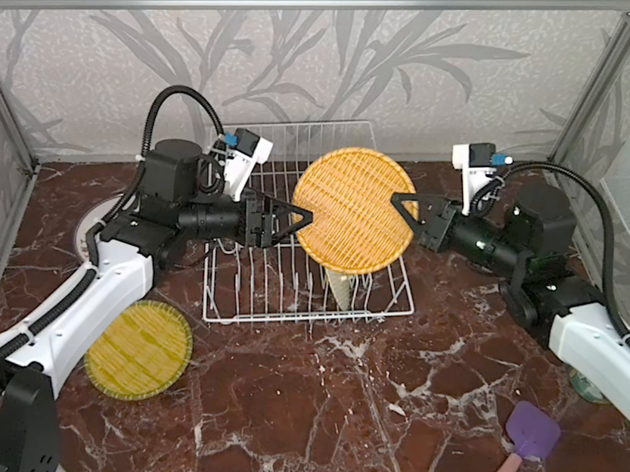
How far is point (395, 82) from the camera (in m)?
1.14
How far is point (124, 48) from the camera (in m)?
1.07
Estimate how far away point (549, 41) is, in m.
1.06
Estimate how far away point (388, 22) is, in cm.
103.1
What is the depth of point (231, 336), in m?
0.97
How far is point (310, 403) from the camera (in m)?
0.90
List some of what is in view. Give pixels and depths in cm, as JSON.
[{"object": "purple pink spatula", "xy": [530, 432], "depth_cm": 85.6}]
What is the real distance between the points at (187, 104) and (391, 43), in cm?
43.2
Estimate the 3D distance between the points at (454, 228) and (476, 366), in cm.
34.9
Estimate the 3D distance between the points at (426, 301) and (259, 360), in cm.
32.5
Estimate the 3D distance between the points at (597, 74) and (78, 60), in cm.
101.5
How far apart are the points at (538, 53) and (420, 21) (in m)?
0.26
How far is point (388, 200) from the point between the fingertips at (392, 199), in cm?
0.6
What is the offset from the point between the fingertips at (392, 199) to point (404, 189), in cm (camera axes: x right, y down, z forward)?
1.5, -1.3, -0.7
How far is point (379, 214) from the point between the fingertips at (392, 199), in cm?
2.8
